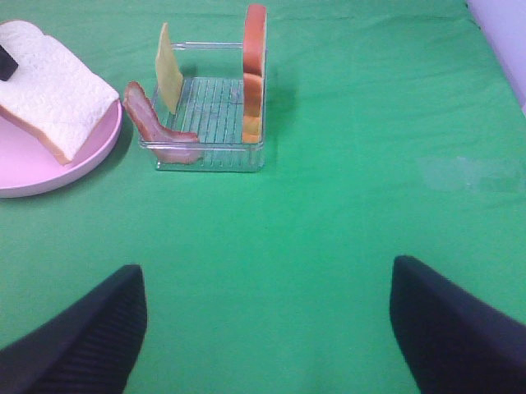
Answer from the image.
(1) From the camera's view, which way would the bacon strip near 137,106 have to be slid to move it away from the gripper, left or right?
Solution: left
(2) Suppose the image is mirrored across its horizontal midline. Is the plate near 29,170 then right or left of centre?
Solution: left
(3) On which side of the bacon strip near 137,106, left or right as the camera sees it, should a brace go so it doesn't tip when the gripper pushes it sideways?
Solution: left
